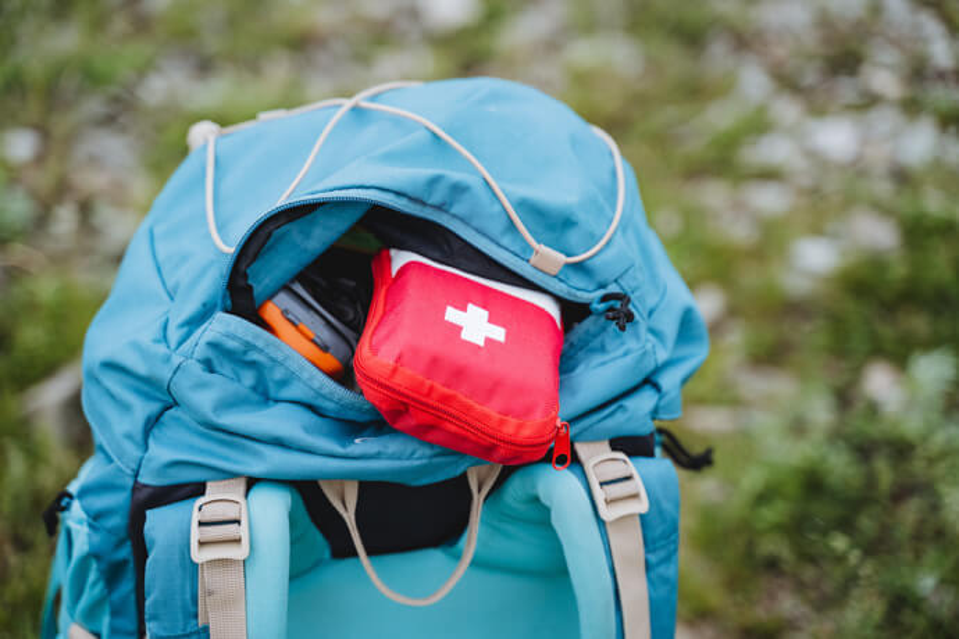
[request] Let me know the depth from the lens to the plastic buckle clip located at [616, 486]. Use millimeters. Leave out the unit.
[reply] 591
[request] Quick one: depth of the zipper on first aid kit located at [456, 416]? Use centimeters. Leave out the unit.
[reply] 52.3
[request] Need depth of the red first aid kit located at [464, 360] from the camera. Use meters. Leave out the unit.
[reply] 0.526
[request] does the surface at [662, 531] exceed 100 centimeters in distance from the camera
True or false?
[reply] False
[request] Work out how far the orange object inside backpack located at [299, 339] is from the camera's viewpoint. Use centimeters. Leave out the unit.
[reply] 58.0
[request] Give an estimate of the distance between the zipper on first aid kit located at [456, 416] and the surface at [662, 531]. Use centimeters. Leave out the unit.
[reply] 18.4
